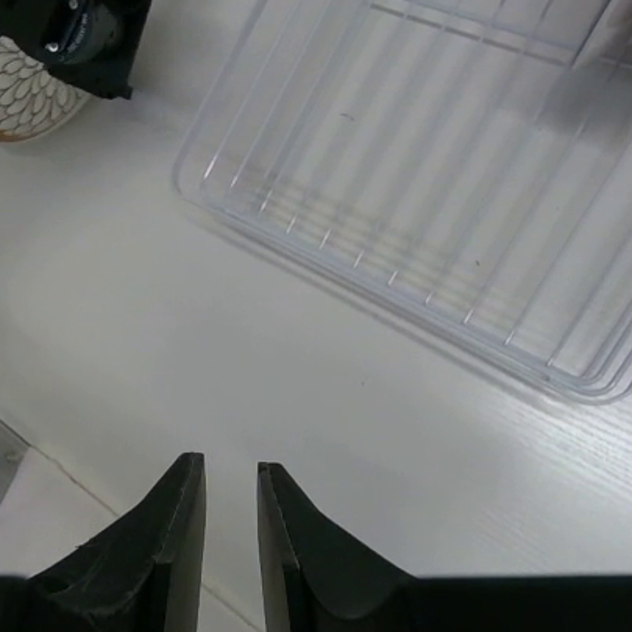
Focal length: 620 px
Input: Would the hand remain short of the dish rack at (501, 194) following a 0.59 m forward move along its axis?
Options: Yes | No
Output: No
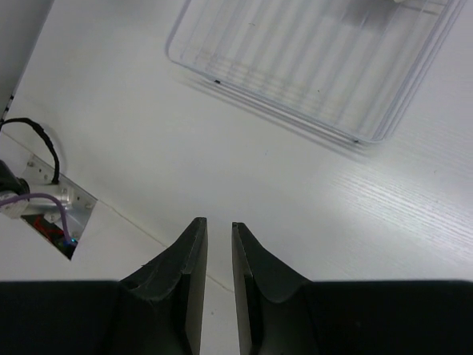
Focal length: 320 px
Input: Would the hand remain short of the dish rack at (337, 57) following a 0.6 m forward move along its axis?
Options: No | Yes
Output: No
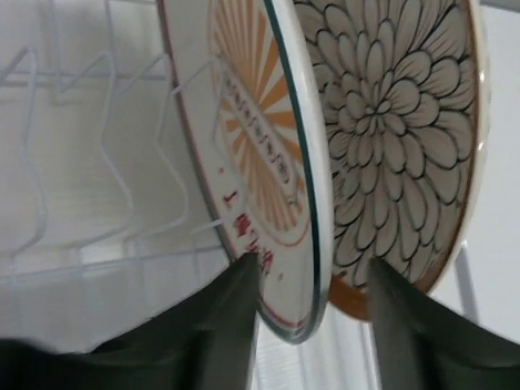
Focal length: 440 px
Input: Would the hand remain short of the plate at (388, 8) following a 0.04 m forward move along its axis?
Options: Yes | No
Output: Yes
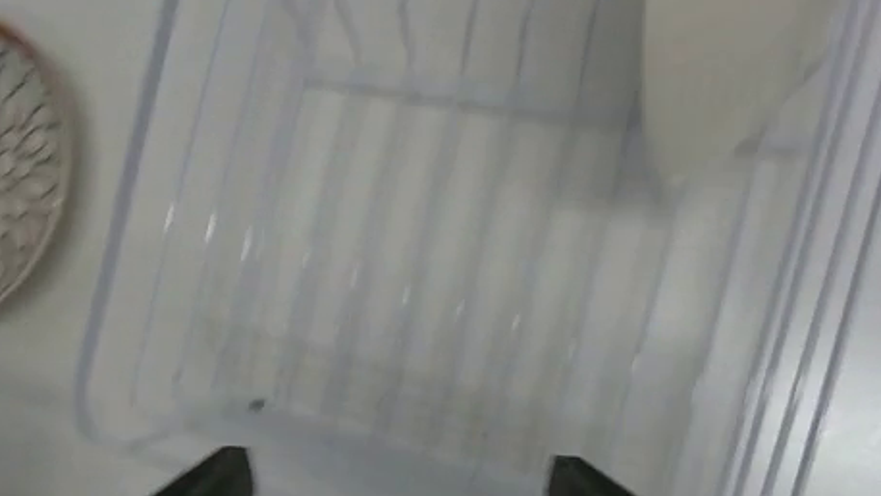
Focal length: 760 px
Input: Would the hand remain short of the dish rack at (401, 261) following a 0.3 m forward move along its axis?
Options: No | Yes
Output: No
